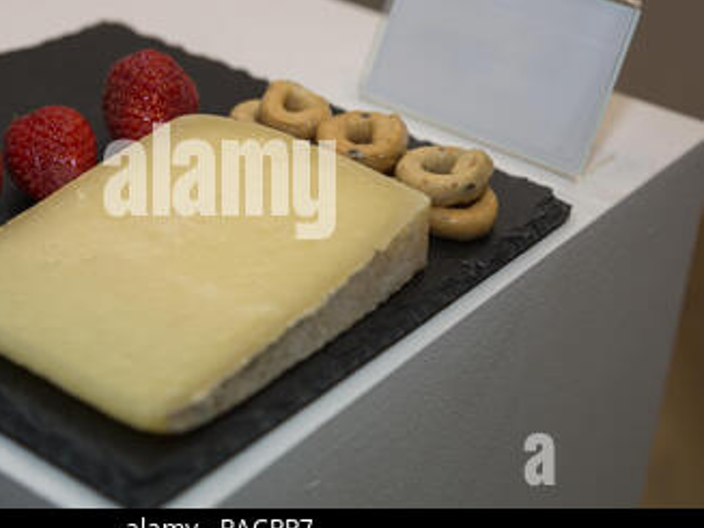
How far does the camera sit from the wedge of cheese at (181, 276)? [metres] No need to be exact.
0.68 m or so.
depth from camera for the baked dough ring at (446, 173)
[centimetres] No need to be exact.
Its depth is about 77 cm.
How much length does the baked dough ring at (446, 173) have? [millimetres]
Around 32 mm, longest side.
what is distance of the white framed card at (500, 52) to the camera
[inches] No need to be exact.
I'd estimate 33 in.
